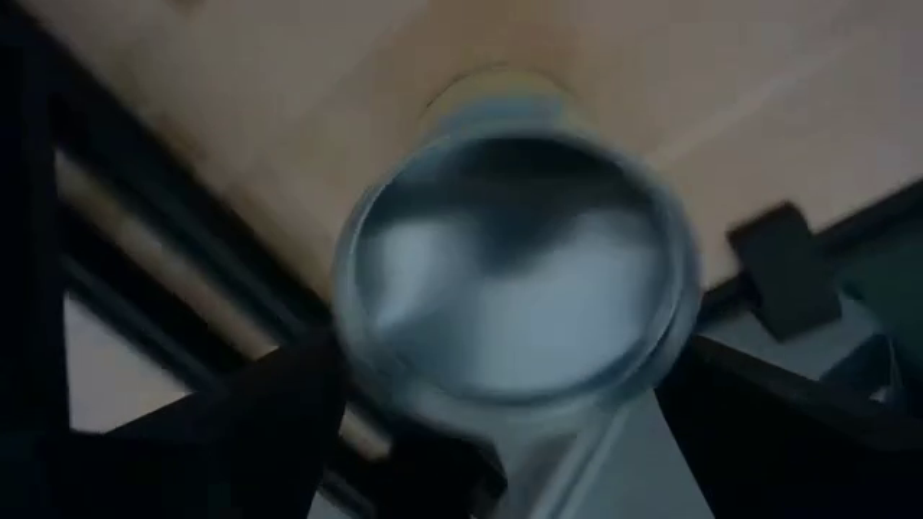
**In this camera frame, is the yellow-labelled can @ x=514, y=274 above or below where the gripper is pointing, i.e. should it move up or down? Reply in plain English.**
Looks like up.

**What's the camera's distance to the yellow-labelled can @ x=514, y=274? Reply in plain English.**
Depth: 86 mm.

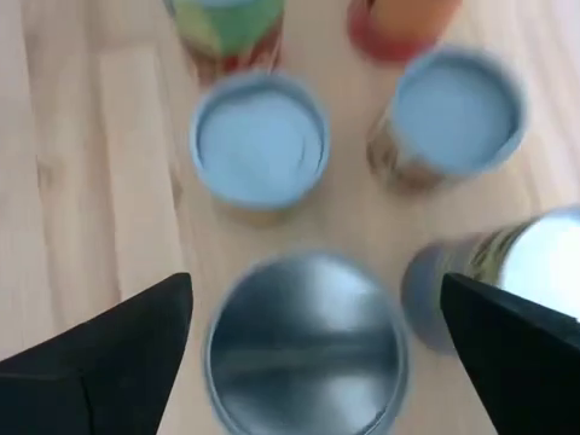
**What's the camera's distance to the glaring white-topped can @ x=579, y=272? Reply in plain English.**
Depth: 131 mm.

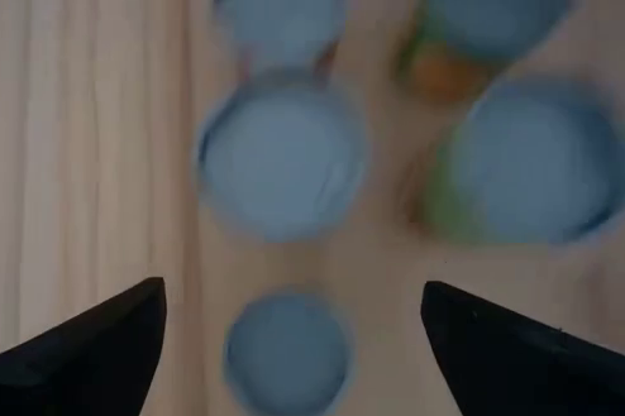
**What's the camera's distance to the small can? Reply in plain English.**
Depth: 196 mm.

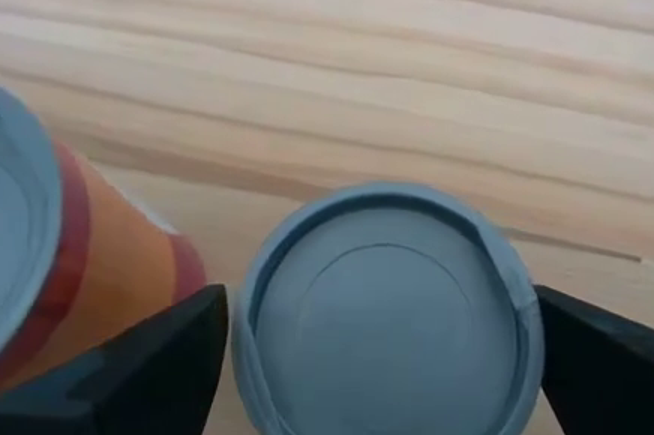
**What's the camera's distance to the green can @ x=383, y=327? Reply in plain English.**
Depth: 97 mm.

